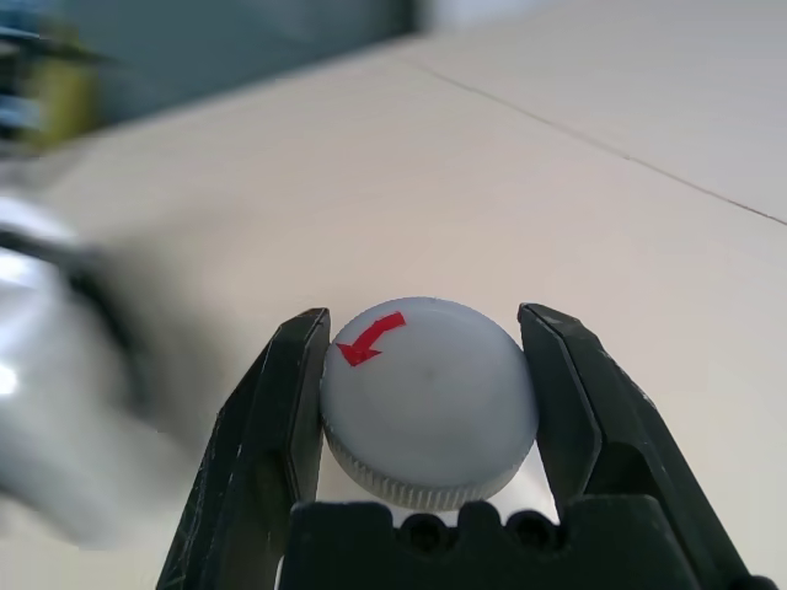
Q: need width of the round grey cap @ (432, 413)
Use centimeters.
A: 4.7 centimetres
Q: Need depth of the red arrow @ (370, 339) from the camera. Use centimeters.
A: 11.4 centimetres
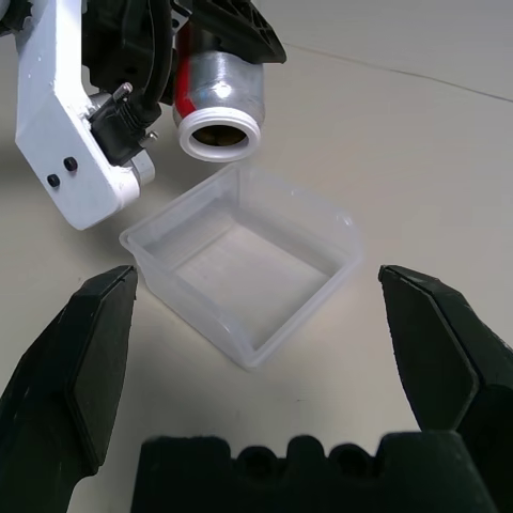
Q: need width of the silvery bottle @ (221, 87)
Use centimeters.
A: 5.1 centimetres
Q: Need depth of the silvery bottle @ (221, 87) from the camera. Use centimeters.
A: 22.6 centimetres
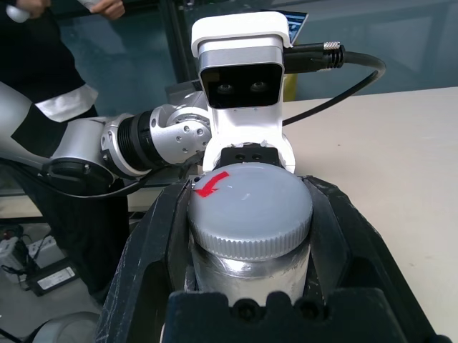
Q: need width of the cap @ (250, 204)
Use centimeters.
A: 4.9 centimetres
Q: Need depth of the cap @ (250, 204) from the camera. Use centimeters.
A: 11.5 centimetres
